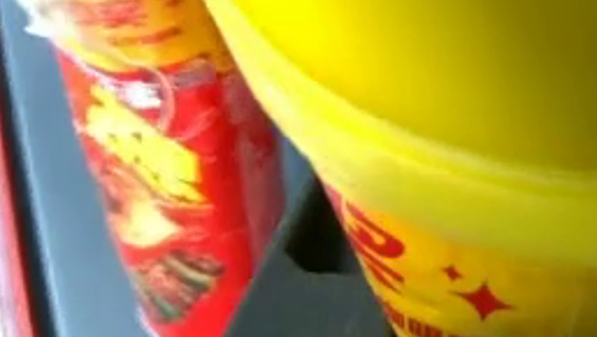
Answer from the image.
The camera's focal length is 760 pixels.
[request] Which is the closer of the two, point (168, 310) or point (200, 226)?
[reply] Point (200, 226) is closer to the camera.
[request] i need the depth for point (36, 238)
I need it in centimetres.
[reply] Roughly 39.7 cm.
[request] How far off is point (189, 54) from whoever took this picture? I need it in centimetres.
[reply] Approximately 20.7 cm.
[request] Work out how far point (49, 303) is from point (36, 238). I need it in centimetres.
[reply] They're about 3.7 cm apart.
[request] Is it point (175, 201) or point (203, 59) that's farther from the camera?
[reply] Point (175, 201) is the farther one.
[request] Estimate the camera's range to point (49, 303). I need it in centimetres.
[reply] Depth: 37.6 cm.
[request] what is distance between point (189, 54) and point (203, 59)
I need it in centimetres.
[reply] My estimate is 0.4 cm.
